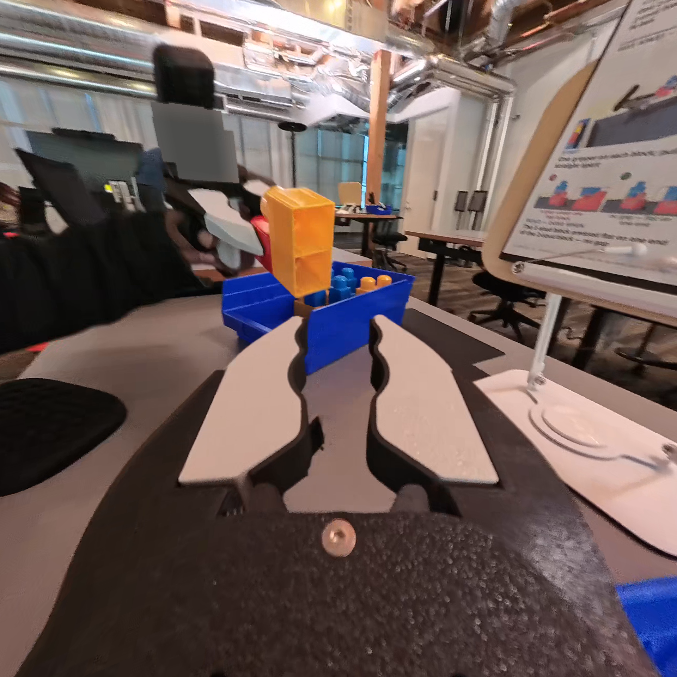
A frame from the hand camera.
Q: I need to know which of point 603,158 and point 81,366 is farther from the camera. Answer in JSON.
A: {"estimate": "point 81,366"}
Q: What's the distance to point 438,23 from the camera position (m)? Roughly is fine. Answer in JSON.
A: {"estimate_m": 3.72}
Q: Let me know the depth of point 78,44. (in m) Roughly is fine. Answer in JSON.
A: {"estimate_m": 3.78}
